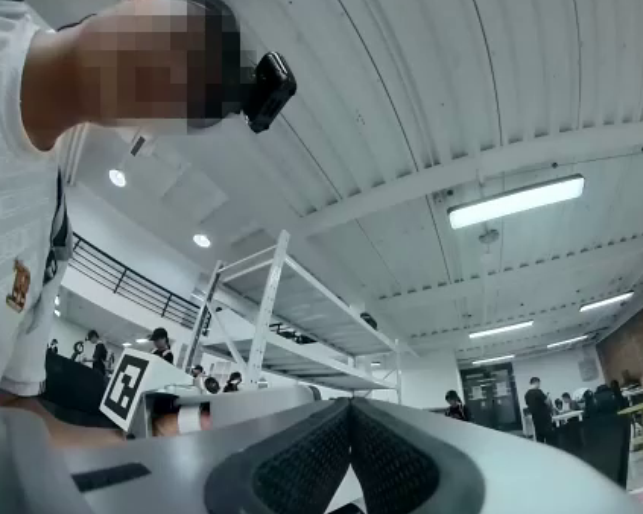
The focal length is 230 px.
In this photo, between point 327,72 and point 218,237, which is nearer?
point 327,72

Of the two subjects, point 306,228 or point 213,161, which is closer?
point 213,161

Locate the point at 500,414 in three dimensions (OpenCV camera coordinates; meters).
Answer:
(4.530, 3.971, 3.931)

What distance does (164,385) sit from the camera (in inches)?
6.59

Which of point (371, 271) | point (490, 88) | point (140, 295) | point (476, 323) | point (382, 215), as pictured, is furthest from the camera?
point (140, 295)

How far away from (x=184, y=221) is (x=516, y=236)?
427.2cm

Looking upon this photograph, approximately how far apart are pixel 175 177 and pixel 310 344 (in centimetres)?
471.2

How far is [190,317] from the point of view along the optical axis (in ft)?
20.956

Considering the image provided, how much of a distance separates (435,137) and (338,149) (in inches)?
30.62

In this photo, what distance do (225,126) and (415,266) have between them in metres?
2.596

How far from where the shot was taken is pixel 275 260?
1.125 metres

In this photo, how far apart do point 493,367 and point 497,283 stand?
3.859m

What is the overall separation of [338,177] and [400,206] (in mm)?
669

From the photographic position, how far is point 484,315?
127.48 inches

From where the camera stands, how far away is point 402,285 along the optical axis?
3213 millimetres

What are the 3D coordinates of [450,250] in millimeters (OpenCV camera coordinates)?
(1549, -109, 2490)

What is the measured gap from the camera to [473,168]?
60.23 inches

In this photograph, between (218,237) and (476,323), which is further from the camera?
(476,323)

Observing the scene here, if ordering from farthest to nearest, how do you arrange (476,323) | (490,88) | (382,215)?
(476,323), (382,215), (490,88)

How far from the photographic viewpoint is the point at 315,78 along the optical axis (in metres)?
1.389

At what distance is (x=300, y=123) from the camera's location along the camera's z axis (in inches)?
65.66

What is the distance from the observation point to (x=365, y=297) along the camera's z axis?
10.654ft

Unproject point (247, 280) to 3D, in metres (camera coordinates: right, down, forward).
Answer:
(-0.466, 0.141, 1.400)
